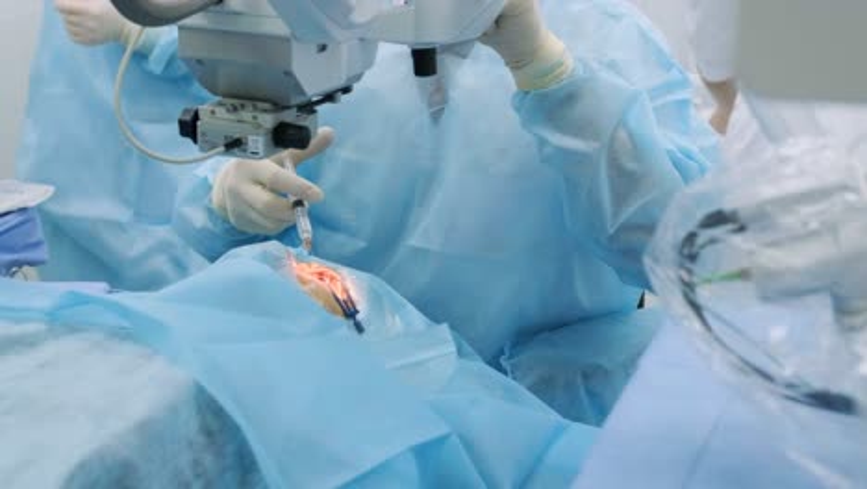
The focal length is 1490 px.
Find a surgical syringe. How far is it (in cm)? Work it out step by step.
Position in the image: (302, 225)
Endpoints: (297, 199), (308, 252)
Size in pixels = sqrt((308 - 297)**2 + (252 - 199)**2) = 54 px
Actual size ~ 7.0 cm
Distance from the camera = focal length * actual size / size in pixels = 1490 * 7.0 / 54 = 193.1 cm
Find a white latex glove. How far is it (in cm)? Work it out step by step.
Position in the image: (267, 189)
Endpoints: (223, 215), (332, 139)
Size in pixels = sqrt((332 - 223)**2 + (215 - 139)**2) = 133 px
Actual size ~ 17.6 cm
Distance from the camera = focal length * actual size / size in pixels = 1490 * 17.6 / 133 = 197.2 cm
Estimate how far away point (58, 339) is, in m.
1.491
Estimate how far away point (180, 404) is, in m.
1.421
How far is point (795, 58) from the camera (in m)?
1.109
